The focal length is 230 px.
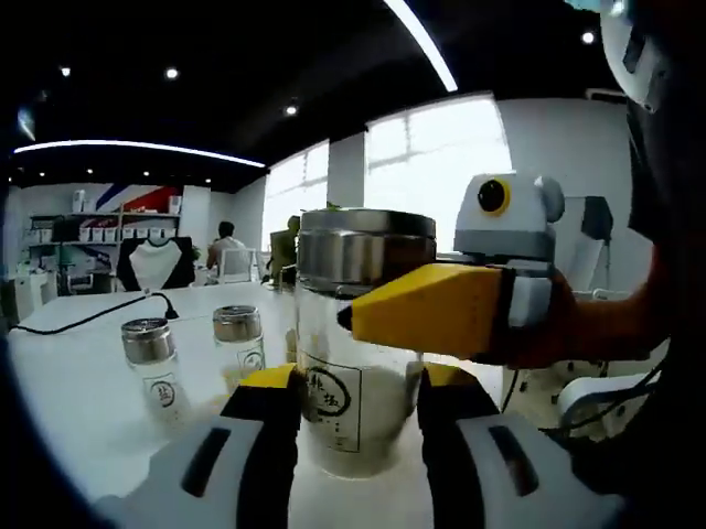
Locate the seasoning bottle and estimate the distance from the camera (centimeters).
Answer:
(355,364), 7.7 centimeters

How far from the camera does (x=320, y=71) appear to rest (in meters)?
1.897

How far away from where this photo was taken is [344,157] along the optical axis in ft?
9.587

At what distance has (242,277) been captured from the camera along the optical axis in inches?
94.48

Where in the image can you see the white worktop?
(77, 408)

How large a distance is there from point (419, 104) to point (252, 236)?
3.773 metres

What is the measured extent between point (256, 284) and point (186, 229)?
13.883ft

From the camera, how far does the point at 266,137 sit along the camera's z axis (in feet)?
10.625

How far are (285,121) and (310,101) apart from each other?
24.74 inches

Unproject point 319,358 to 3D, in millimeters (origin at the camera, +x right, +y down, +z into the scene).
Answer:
(-16, 35, 80)

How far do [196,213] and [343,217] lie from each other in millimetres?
5414

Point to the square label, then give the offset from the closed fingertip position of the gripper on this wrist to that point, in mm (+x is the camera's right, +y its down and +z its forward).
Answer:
(330, 398), offset (-9, 2, -45)

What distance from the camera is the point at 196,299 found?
0.626m

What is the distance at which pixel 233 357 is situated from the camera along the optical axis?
15.8 cm

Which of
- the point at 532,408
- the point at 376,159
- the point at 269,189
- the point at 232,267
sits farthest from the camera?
the point at 269,189

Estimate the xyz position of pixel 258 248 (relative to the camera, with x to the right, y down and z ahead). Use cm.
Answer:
(-194.7, -28.7, 410.9)

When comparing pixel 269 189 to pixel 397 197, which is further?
pixel 269 189

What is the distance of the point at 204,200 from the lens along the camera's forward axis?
4.173 m

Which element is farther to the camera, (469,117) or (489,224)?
(469,117)

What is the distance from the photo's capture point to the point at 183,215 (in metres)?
3.748
